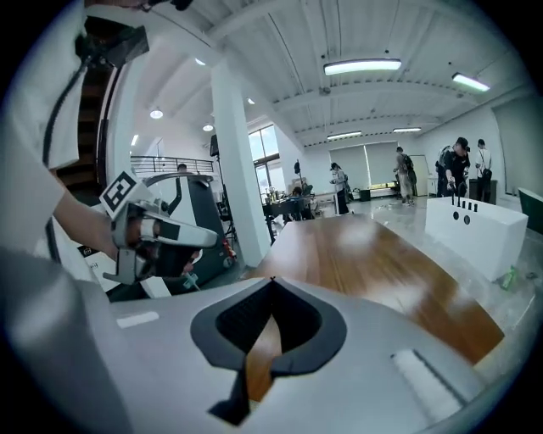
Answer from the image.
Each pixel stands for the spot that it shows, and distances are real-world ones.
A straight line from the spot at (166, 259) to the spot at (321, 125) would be four hundred eighty centimetres long.
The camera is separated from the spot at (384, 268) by thirty centimetres.
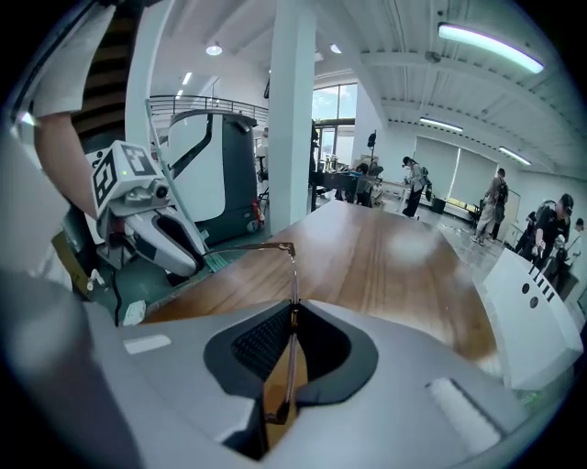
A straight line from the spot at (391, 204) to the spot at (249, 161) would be two hundred sixty-five centimetres long.
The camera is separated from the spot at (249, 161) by one hundred six centimetres.
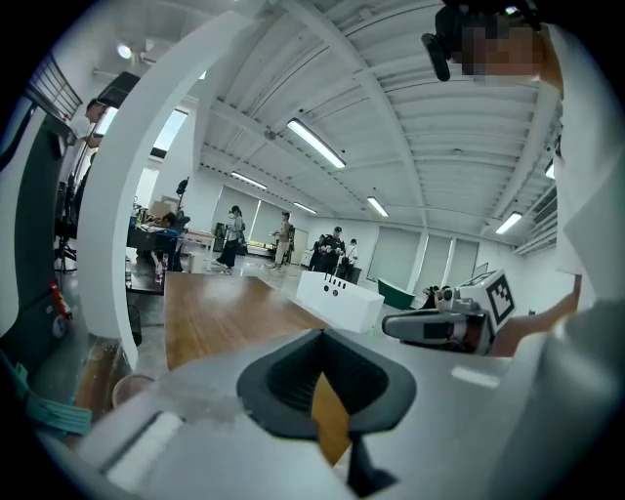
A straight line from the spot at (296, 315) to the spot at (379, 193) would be three hundred seventy-seven centimetres long.
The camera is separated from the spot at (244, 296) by sixty-nine centimetres.
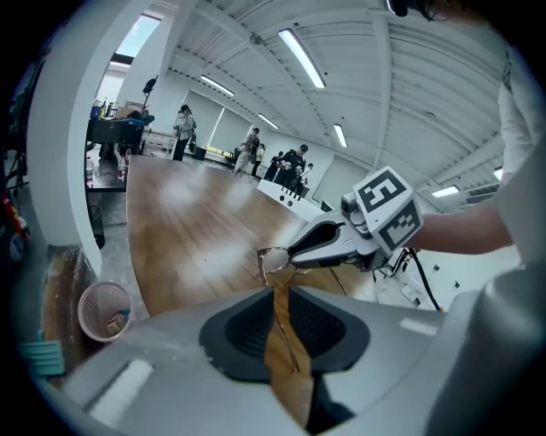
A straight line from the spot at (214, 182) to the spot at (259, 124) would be six hundred thirteen centimetres long.
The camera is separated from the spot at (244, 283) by seventeen centimetres.
